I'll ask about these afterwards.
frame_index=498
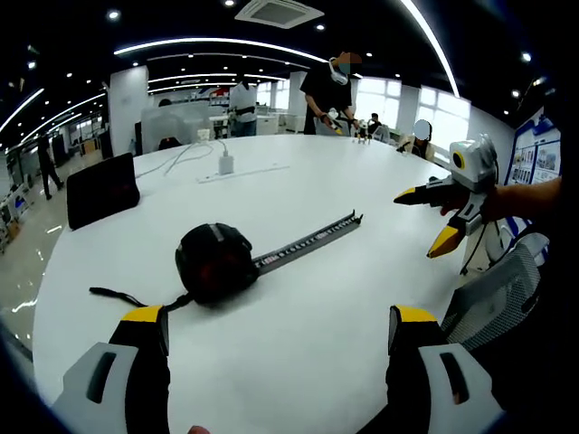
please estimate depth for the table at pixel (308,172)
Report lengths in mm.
Estimated at 606 millimeters.
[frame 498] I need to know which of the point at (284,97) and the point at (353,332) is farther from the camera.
The point at (284,97) is more distant.
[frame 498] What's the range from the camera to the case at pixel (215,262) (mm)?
172 millimeters from the camera.
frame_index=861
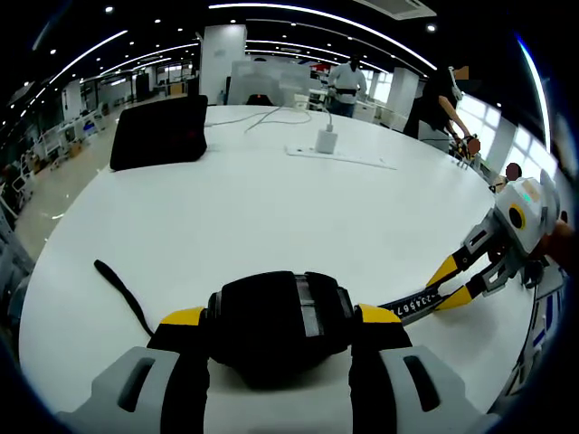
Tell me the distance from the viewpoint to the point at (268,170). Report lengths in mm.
The point at (268,170) sits about 327 millimeters away.
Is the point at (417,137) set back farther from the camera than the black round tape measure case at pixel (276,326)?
yes
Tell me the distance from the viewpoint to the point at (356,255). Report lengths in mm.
Around 211 millimeters.
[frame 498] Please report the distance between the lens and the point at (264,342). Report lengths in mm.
Approximately 172 millimeters.
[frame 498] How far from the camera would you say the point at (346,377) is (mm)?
Maybe 138 millimeters.
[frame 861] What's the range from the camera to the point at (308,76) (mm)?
Looks like 850 millimeters.
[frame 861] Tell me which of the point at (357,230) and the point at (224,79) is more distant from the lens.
I think the point at (224,79).
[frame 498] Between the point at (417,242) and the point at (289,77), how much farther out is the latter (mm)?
The point at (289,77) is 5180 millimeters farther back.
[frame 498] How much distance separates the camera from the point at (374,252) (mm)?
301 millimeters.
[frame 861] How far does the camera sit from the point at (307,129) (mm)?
569 millimeters, roughly.
